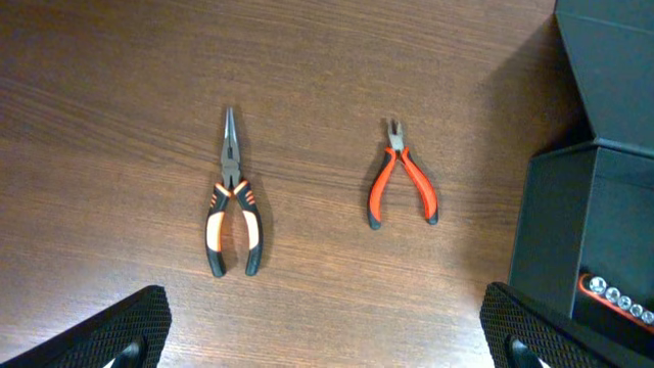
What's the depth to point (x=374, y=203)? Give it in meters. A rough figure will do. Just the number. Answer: 0.32
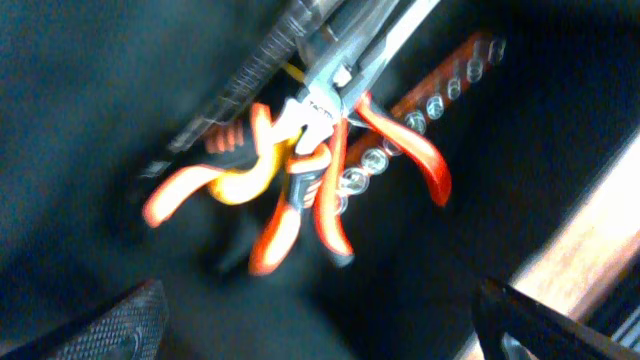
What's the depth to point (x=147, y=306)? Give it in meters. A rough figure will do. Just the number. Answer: 0.09
